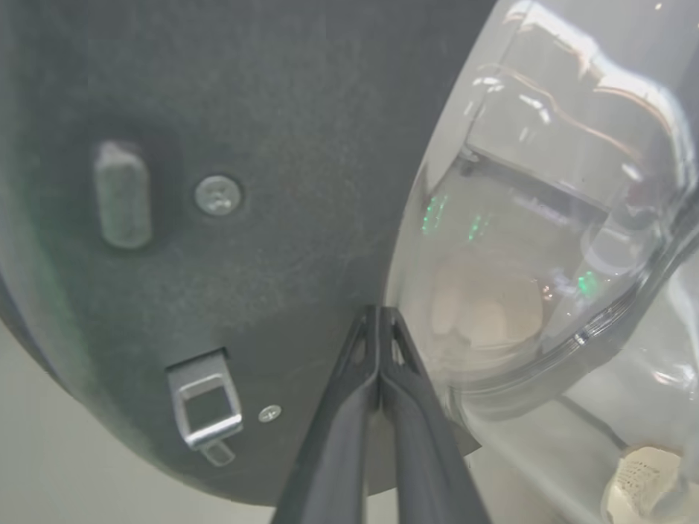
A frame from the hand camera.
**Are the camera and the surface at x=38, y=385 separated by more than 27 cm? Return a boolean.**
true

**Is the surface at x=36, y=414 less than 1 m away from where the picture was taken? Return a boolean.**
true

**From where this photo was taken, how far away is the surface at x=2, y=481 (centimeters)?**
39.3 cm

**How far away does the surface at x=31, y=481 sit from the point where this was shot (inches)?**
15.6 in

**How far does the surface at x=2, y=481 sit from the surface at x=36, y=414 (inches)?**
3.0 in

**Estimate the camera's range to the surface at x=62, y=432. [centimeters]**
43.6 cm

